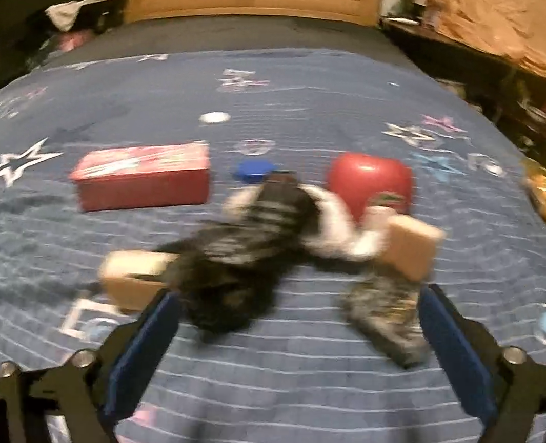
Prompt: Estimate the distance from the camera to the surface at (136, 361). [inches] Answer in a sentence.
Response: It's roughly 2.9in from the lens.

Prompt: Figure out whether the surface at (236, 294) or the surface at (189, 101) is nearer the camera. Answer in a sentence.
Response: The surface at (236, 294) is closer.

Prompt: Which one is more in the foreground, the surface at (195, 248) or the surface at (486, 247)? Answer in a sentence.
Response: The surface at (195, 248) is closer.

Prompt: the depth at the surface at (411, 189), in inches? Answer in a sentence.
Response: I'd say 9.7in.

